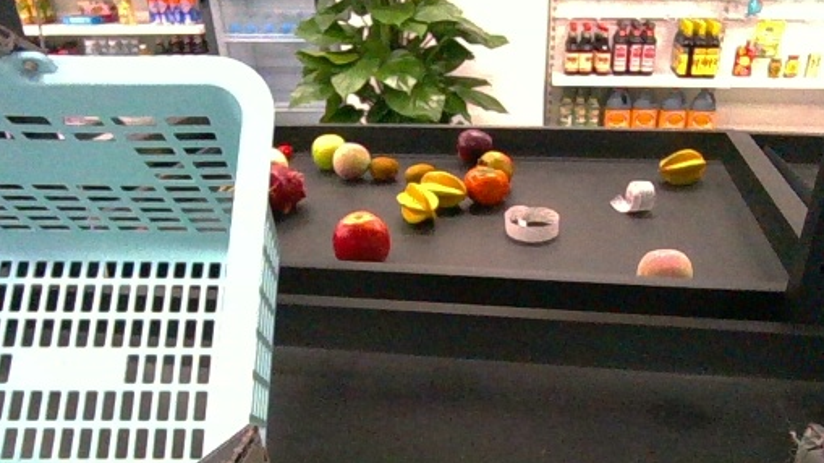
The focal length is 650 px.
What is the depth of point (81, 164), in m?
0.387
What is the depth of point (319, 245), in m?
1.140
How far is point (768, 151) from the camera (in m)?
1.429
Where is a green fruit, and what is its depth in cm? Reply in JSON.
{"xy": [322, 149], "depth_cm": 146.9}
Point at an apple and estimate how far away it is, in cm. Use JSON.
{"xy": [361, 232], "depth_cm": 104.3}
